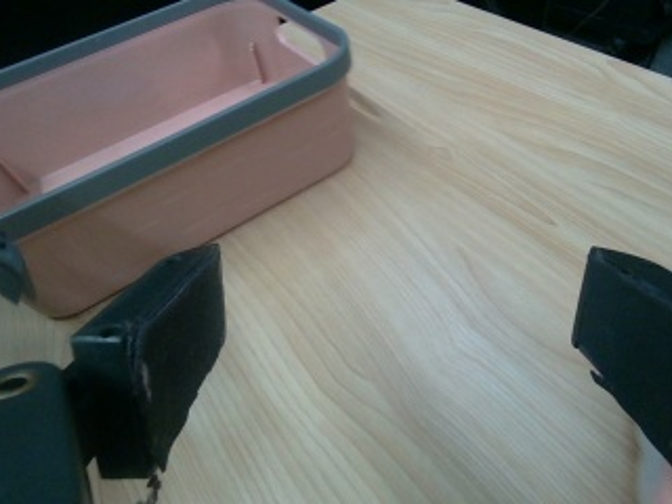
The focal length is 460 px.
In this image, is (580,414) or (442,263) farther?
(442,263)

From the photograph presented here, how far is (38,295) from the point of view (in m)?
0.273

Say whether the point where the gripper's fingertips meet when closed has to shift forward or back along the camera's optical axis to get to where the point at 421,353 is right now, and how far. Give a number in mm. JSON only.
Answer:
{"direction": "forward", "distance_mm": 128}

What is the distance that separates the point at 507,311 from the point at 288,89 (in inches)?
7.06

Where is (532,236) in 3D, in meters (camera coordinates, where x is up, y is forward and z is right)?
(0.010, 0.277, 0.121)

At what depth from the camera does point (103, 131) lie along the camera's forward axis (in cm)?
40.6

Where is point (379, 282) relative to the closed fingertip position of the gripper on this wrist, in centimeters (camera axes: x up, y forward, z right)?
(-1.2, 16.2, 1.3)

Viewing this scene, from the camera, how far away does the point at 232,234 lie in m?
0.323

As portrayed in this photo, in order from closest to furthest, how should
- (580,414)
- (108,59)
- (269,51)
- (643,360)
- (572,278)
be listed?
(643,360), (580,414), (572,278), (108,59), (269,51)

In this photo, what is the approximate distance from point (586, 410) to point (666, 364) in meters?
0.163

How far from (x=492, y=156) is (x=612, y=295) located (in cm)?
26.9

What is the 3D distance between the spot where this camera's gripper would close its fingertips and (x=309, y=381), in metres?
0.146

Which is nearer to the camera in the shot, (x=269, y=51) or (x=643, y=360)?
(x=643, y=360)

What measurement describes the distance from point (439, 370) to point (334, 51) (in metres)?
0.222

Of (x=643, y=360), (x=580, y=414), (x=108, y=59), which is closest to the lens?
(x=643, y=360)

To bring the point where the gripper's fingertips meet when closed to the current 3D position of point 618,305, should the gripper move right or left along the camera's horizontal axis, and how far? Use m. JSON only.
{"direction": "right", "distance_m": 0.037}

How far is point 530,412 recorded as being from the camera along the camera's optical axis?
211 mm

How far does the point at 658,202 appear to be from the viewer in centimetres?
27.6

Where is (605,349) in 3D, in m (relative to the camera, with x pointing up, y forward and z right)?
(-0.018, 0.082, 0.050)

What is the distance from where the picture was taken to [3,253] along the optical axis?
150 millimetres

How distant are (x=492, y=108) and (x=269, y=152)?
0.192m

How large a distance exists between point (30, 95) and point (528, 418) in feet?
1.362

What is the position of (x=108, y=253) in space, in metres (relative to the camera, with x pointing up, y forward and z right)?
(-0.001, 0.279, -0.136)

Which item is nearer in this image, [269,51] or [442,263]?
[442,263]

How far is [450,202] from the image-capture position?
30.7 cm

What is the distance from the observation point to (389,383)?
9.16 inches

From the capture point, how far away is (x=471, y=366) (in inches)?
9.06
